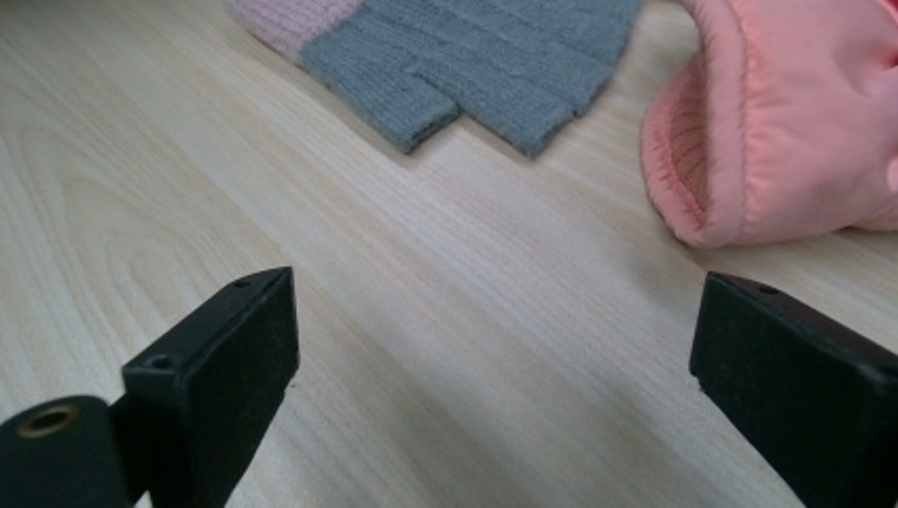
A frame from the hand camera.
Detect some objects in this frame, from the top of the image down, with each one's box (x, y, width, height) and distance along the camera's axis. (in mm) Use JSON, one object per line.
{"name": "pink padded mitten", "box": [642, 0, 256, 248], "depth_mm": 104}
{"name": "gray knit glove", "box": [229, 0, 411, 157], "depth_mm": 169}

